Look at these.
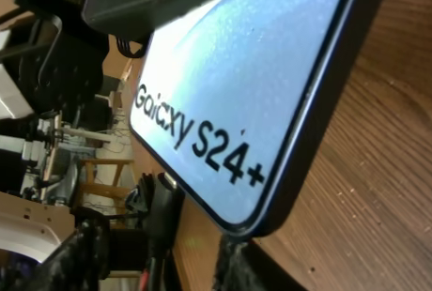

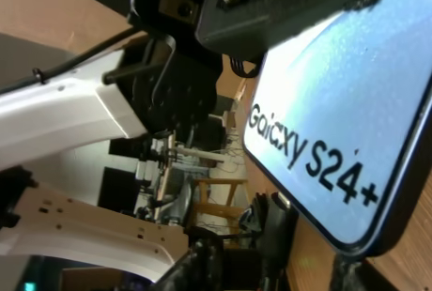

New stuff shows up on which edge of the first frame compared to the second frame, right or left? right
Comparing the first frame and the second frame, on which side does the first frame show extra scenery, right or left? right
